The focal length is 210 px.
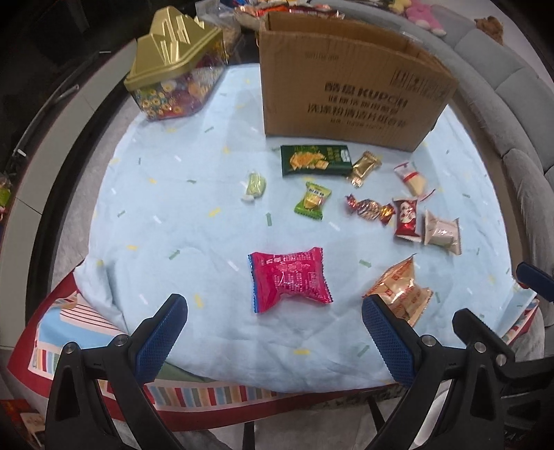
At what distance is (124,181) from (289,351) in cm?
31.4

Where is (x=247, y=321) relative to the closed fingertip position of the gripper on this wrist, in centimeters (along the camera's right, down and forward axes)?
(-2.7, 4.9, 6.4)

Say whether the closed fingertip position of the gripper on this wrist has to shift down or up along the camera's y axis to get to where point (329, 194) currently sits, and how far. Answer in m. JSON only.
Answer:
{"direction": "up", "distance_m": 0.081}

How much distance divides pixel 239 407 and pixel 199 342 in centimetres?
14.1

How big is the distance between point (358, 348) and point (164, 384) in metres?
0.22

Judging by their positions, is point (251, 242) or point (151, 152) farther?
point (151, 152)

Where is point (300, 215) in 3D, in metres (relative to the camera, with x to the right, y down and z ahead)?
(0.028, -0.022, 0.230)

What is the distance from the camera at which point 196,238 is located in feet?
0.73

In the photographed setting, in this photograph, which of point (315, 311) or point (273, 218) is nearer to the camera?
point (315, 311)

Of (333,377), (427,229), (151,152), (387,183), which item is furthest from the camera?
(151,152)

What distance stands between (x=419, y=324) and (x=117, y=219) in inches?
15.77

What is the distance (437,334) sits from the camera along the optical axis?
17.7cm

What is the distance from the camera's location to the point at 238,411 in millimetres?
216

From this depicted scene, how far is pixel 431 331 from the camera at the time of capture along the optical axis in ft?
0.59

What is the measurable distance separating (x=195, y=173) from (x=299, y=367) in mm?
253

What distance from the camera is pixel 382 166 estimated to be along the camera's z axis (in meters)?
0.25

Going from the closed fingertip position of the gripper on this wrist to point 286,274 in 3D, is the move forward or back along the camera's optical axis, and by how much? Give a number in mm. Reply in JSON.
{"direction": "forward", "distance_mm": 54}

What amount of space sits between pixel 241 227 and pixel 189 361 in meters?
0.16

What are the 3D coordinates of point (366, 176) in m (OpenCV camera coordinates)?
(0.116, -0.075, 0.245)

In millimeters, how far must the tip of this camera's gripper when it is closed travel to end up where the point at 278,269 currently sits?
57

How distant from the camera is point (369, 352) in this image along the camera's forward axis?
0.18 meters

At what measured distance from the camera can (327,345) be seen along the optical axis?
0.18m

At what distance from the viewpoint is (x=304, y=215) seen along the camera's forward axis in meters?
0.23

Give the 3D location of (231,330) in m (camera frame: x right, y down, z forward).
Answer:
(-0.042, 0.093, 0.191)

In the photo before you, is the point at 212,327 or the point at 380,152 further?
the point at 380,152

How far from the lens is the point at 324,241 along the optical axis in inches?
8.68

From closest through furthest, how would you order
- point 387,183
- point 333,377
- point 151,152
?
1. point 333,377
2. point 387,183
3. point 151,152
